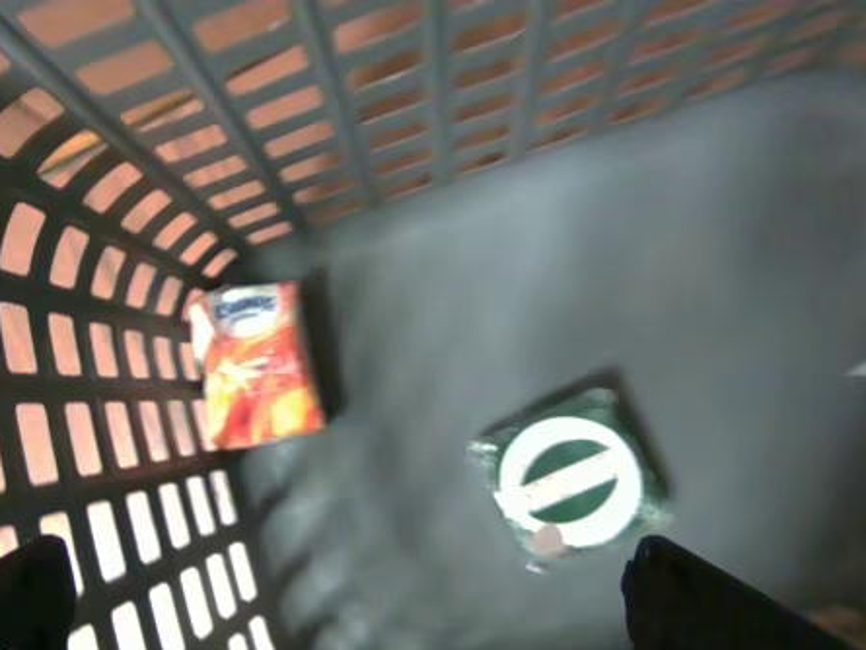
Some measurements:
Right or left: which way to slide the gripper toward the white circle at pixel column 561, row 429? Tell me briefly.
Right, no doubt.
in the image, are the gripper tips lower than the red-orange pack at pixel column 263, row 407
Yes.
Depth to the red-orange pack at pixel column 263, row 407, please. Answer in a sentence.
It's 11.6 inches away.
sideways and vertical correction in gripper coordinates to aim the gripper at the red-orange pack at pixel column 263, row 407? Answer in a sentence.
The alignment correction needed for the red-orange pack at pixel column 263, row 407 in the end effector's frame is 1.4 inches left and 3.2 inches down.
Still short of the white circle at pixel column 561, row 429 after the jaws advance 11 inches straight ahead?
no
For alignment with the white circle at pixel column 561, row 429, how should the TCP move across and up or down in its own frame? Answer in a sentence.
To center the white circle at pixel column 561, row 429 on the tool axis, the gripper moves 3.9 inches right and 3.3 inches down.
